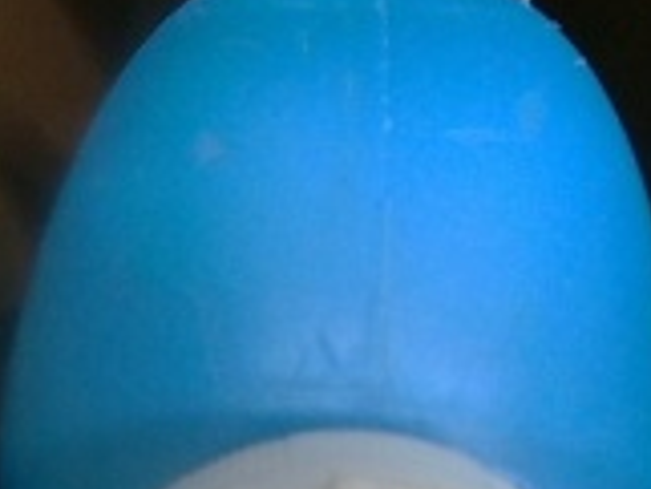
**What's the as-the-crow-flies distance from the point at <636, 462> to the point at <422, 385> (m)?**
0.021 metres

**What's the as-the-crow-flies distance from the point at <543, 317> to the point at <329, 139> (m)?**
0.022 metres

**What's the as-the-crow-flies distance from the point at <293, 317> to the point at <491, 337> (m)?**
0.016 metres

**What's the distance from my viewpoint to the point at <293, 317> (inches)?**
2.6 inches

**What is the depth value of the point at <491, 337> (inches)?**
2.8 inches

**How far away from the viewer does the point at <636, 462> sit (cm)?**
7.5 centimetres

